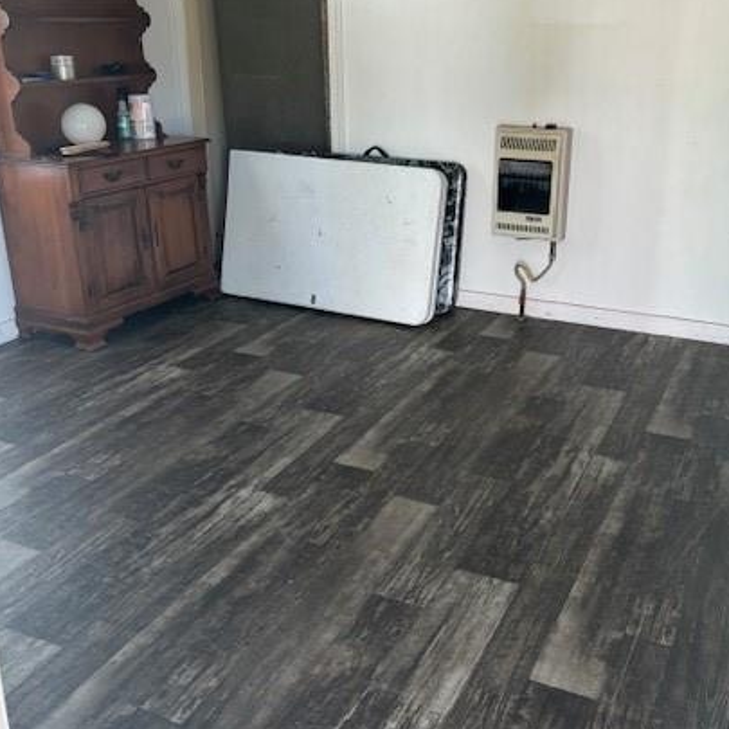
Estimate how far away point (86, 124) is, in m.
3.945
